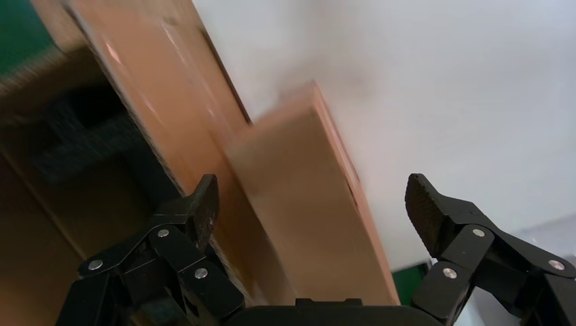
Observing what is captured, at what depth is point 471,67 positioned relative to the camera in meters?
0.294

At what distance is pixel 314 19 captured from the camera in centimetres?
28.6

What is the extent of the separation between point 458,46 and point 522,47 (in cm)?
5.8

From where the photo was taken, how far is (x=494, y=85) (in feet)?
0.983

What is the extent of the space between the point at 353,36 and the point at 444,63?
9.7 centimetres

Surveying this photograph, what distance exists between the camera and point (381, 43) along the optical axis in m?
0.294

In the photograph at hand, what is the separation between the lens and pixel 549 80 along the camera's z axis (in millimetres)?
294

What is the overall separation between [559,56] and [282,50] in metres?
0.267

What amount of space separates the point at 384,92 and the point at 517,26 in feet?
0.431

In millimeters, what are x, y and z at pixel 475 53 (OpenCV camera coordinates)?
(185, -111, 289)

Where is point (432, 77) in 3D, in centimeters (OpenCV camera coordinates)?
(14.8, -9.2, 30.3)

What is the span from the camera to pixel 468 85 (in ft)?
0.990

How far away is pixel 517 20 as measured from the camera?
0.901 ft

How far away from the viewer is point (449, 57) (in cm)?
29.4

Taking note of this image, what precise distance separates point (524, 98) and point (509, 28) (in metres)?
0.075

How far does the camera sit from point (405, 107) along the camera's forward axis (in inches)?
12.53

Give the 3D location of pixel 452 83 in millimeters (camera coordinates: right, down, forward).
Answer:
(169, -85, 303)
